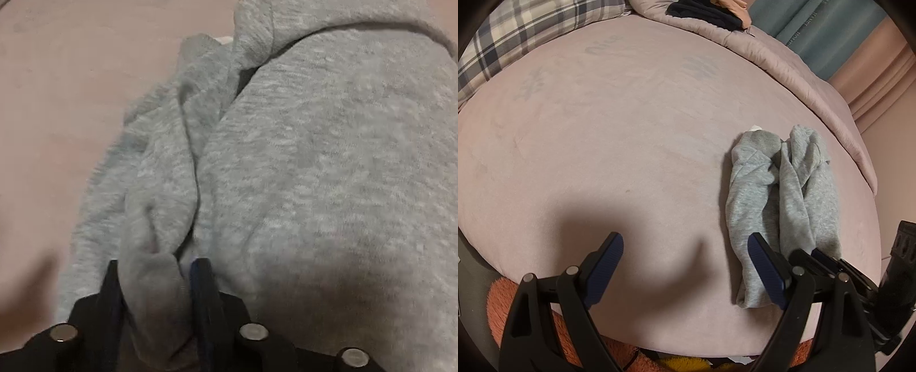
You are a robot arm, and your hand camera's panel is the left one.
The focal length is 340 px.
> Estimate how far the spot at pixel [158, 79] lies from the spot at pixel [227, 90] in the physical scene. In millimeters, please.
130 mm
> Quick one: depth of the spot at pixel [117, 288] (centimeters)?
10.1 cm
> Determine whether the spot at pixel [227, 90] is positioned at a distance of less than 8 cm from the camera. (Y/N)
N
